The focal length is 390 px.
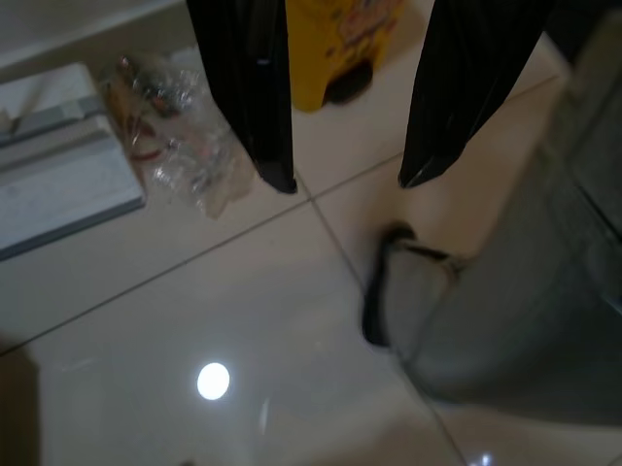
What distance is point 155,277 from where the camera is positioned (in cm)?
56.8

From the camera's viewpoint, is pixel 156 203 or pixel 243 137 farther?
pixel 156 203

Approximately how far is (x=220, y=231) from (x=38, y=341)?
0.297 meters

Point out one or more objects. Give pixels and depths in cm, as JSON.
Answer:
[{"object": "plastic bag", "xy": [165, 116], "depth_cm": 55.2}]

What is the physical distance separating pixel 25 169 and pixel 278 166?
1.889ft

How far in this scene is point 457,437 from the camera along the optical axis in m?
0.571

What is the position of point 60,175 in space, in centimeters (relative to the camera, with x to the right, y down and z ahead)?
(-34.5, -8.9, 52.5)

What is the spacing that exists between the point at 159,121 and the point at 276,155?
533mm

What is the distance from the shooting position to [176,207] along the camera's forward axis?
571mm

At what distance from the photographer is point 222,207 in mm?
585

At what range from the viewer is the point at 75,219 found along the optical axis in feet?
1.753

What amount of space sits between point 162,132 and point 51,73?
0.153 m

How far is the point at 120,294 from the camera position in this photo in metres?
0.560

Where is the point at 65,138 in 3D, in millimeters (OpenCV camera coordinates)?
(-327, -135, 507)

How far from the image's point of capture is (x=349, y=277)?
61.0 centimetres

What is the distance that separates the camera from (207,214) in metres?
0.580

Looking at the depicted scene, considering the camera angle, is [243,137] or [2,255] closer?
[243,137]
